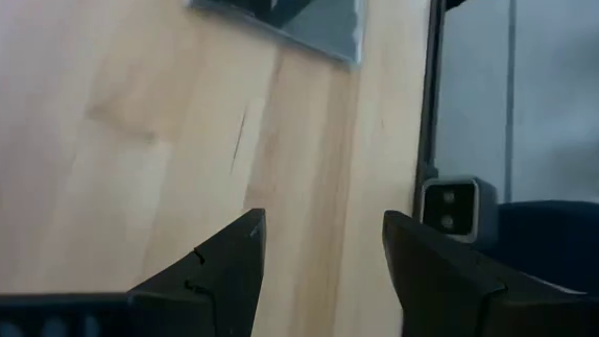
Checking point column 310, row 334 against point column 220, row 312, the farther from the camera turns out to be point column 310, row 334.
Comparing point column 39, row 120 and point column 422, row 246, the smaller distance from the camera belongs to point column 422, row 246.
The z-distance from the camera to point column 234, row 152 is 0.212m.
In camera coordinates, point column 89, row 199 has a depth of 0.168m.
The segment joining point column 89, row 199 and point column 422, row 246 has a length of 0.161m.
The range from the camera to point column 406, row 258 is 0.090m.
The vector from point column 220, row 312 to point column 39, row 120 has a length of 0.156m.
